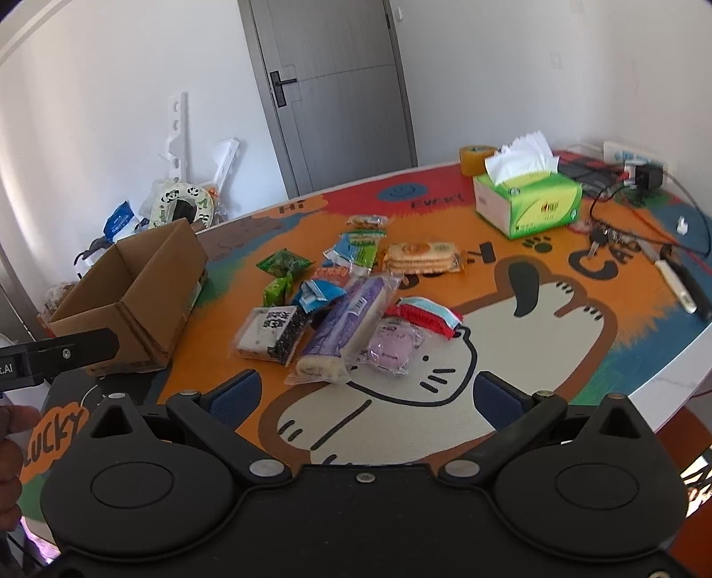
i need the depth for the black-and-white pack @ 272,334
Answer in centimetres. Reply in plain English.
Answer: Relative to the camera, the black-and-white pack @ 272,334 sits at a depth of 29.0 centimeters.
Find the distance between point 595,81 and the camera. Answer in centimetres. Reply in plain English.
Answer: The image puts point 595,81 at a depth of 54.1 centimeters.
Of the red-and-white packet @ 427,316 and the biscuit pack @ 421,258, which lies nearer to the camera? Reply in plain English.
Answer: In this photo, of the red-and-white packet @ 427,316 and the biscuit pack @ 421,258, the one closer to the camera is the red-and-white packet.
distance camera the green tissue box @ 527,202
Answer in centimetres. Reply in plain English.
Answer: The image puts the green tissue box @ 527,202 at a depth of 36.1 centimeters.
checking depth order, the long purple pack @ 352,320 or point 375,436 nearer the camera? Reply in plain English.
Answer: Of the long purple pack @ 352,320 and point 375,436, the one in front from the camera's view is point 375,436.
